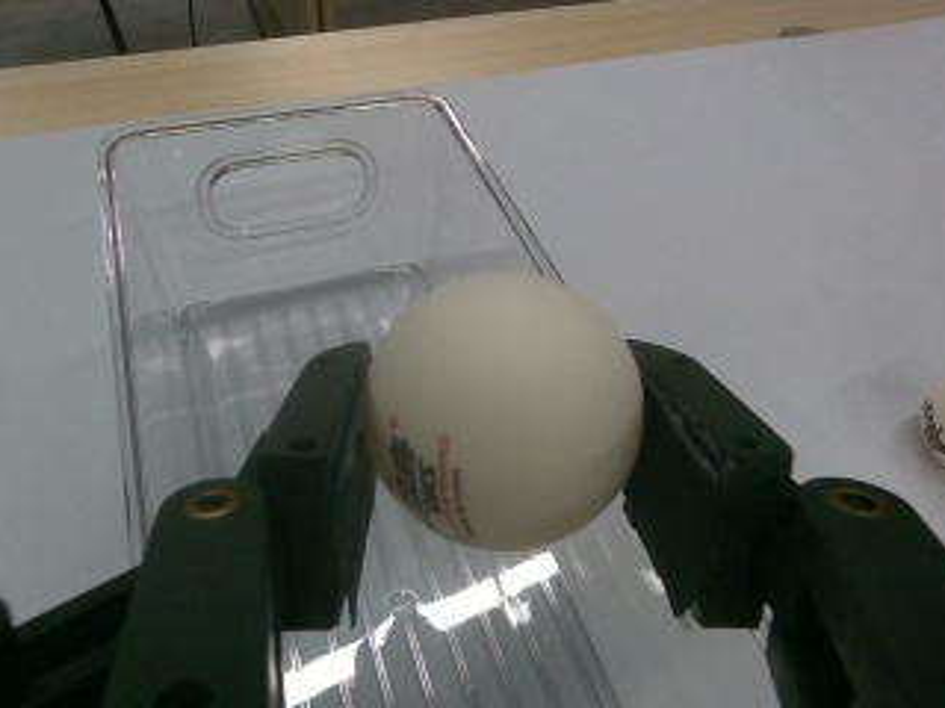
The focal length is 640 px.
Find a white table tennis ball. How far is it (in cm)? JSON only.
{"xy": [506, 387], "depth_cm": 6.6}
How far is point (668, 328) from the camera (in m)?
0.245
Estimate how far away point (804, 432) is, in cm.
22.2
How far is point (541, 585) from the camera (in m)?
0.184
